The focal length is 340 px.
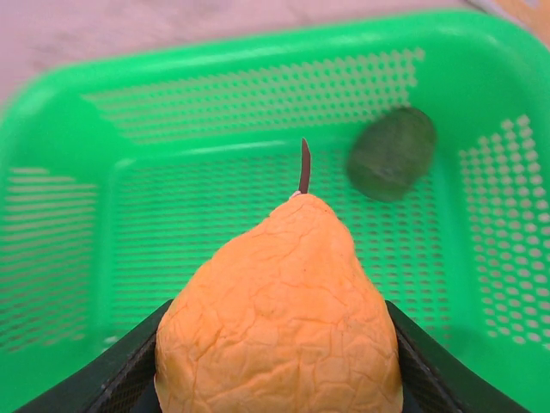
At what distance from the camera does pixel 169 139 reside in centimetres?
30.4

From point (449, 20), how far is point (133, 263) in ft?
0.99

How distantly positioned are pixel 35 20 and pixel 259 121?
328mm

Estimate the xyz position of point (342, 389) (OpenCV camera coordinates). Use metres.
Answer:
(0.015, 0.039, 0.070)

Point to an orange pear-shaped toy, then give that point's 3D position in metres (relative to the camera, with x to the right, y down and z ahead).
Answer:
(284, 301), at (0.002, 0.022, 0.076)

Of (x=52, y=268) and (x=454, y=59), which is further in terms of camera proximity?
(x=52, y=268)

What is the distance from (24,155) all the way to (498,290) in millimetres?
351

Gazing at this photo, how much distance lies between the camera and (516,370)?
0.21 metres

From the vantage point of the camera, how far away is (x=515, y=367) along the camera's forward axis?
209mm

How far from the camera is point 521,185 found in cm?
20.0

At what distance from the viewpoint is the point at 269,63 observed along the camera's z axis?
0.23 m

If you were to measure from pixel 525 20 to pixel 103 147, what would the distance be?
1.260 ft

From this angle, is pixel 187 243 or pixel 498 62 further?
pixel 187 243

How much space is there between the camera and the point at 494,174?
0.728ft

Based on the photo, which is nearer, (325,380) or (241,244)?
(325,380)

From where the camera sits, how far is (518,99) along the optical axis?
20.0cm

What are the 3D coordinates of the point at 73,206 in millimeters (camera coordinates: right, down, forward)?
(-172, 1, 290)

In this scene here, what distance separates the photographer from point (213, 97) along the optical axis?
0.834 ft
